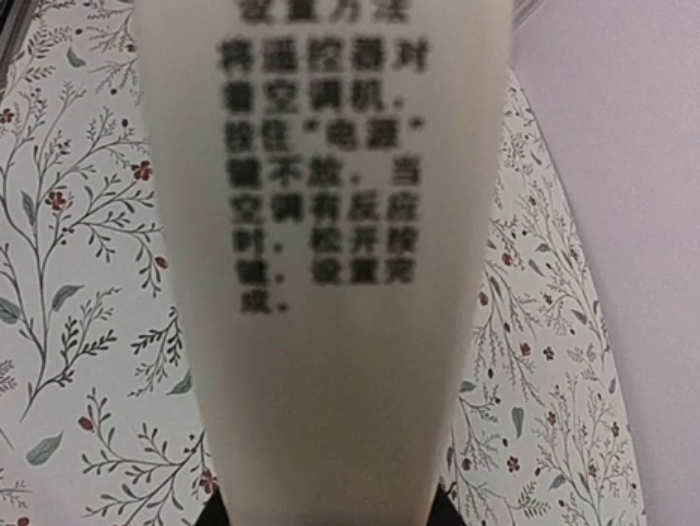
When you look at this photo, can you tell me which of the two, the spot at pixel <562, 241> or the spot at pixel <679, 230>, is positioned farther away from the camera that took it? Tell me briefly. -> the spot at pixel <562, 241>
Please tell me the depth of the spot at pixel <529, 123> as seen from the camera. Tell me briefly. -> Close to 0.74 meters.
What's the camera depth reading for the spot at pixel <23, 8>? Answer in a sentence. -> It's roughly 0.38 meters from the lens.
Which of these two is further from the camera: the spot at pixel <368, 108>, the spot at pixel <646, 71>? Answer in a sentence. -> The spot at pixel <646, 71> is further away.
The spot at pixel <30, 492> — depth? Answer in a sentence. -> It's about 0.26 meters away.
How much is the distance from the spot at pixel <30, 492> to the spot at pixel <646, 71>? Tell me briefly. -> Roughly 0.79 meters in a straight line.
what's the real distance the spot at pixel <368, 108> to the spot at pixel <23, 8>
Tell me briefly. -> Just about 0.53 meters.
